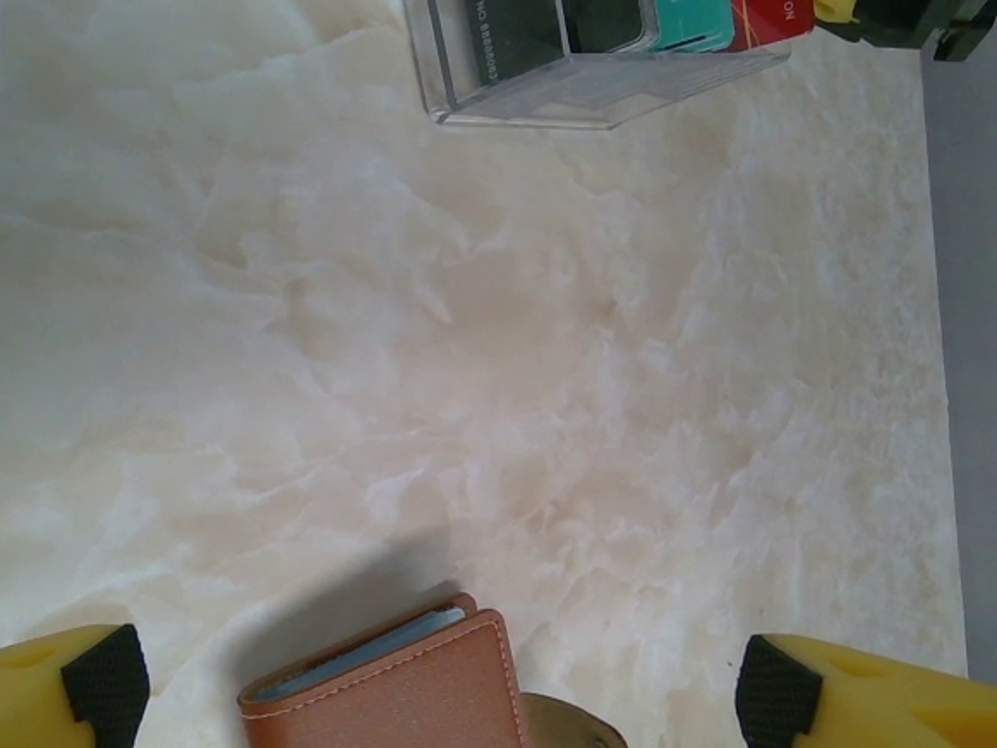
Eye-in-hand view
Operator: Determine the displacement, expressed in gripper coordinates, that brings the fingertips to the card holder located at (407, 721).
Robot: 9 millimetres left, 79 millimetres down, 56 millimetres forward
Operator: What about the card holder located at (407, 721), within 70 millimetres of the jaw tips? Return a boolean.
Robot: false
